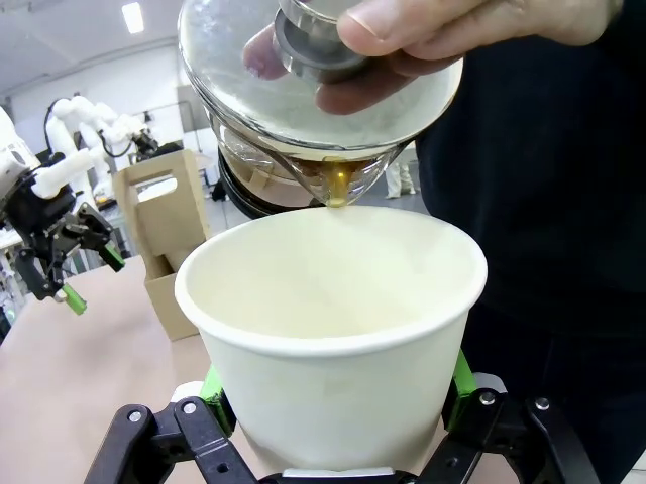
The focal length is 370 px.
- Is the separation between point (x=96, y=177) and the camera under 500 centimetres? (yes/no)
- yes
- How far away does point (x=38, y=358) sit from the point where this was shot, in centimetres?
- about 43.5 centimetres
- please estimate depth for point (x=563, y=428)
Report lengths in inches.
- about 2.9 inches
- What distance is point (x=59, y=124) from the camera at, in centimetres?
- about 156.7 centimetres
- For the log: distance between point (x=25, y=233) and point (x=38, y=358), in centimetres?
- about 23.5 centimetres
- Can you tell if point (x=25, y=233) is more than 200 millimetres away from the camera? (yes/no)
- yes
